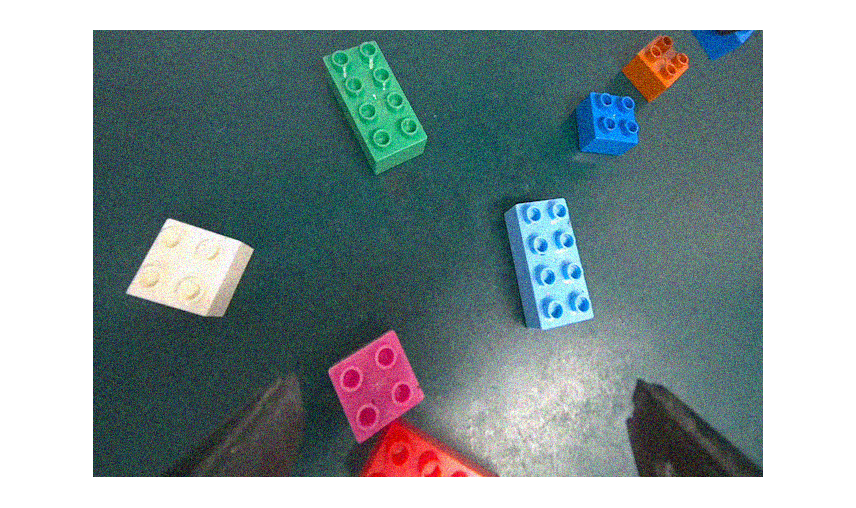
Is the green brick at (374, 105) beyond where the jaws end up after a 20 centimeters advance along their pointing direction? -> Nope
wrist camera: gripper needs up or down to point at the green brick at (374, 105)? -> up
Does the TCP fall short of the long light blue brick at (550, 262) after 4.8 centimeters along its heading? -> Yep
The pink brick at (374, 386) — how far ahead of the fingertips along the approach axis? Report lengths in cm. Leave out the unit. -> 3.9
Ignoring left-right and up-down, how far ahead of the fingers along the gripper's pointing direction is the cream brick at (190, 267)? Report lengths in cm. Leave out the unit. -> 5.8
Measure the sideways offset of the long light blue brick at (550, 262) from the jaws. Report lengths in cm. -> right by 4.4
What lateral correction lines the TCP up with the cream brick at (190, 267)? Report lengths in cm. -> left by 11.6
